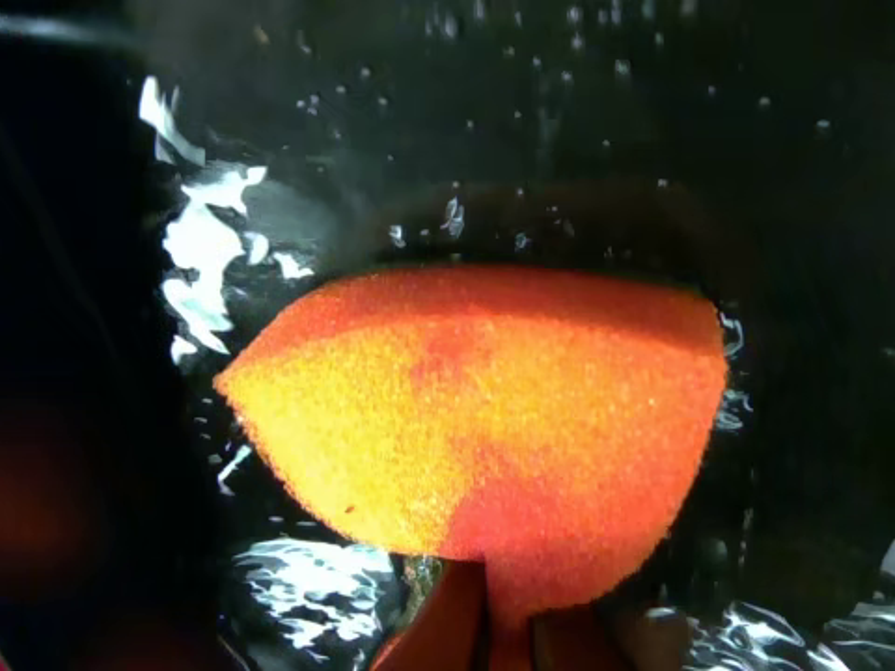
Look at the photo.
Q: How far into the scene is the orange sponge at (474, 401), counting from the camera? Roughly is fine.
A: That's 7 centimetres.
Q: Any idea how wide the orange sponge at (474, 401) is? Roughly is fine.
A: Maybe 5 centimetres.
